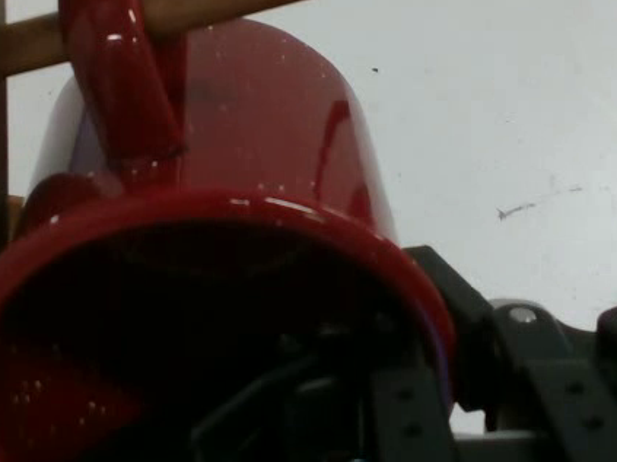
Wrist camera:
**how far is the mug at (276, 134) from the spot at (438, 191) in real life
I need it in inches. Roughly is fine. Answer in a sentence.**
The distance from the spot at (438, 191) to the mug at (276, 134) is 9 inches.

**ok so the spot at (237, 239) and the mug at (276, 134), which one is further away from the camera in this shot
Answer in a sentence.**
Ranking the spot at (237, 239) and the mug at (276, 134) by depth, the farther comes out as the spot at (237, 239).

**Give me the depth of the spot at (0, 225). I need it in inches. Roughly is fine. Answer in a sentence.**
From the viewpoint of this photo, the spot at (0, 225) is 8 inches away.

**Depth to the spot at (18, 32), please. I need it in inches. Roughly is fine. Answer in a sentence.**
Relative to the camera, the spot at (18, 32) sits at a depth of 6 inches.

**Between the spot at (285, 145) and the spot at (568, 264), how much farther out is the latter, in inches? Roughly is fine. Answer in a sentence.**
The spot at (568, 264) is farther from the camera than the spot at (285, 145) by 8 inches.

**Camera distance of the spot at (438, 191), in inches? Roughly is fine. Answer in a sentence.**
In this image, the depth of the spot at (438, 191) is roughly 15 inches.

**Determine the distance from the spot at (568, 264) to the spot at (237, 239). I need it in inches. Roughly is fine. Answer in a sentence.**
The segment joining the spot at (568, 264) and the spot at (237, 239) has a length of 7 inches.

**In the actual world, the spot at (285, 145) is how far from the spot at (468, 166), in inches? Roughly is fine. Answer in a sentence.**
As the crow flies, the spot at (285, 145) to the spot at (468, 166) is 10 inches.

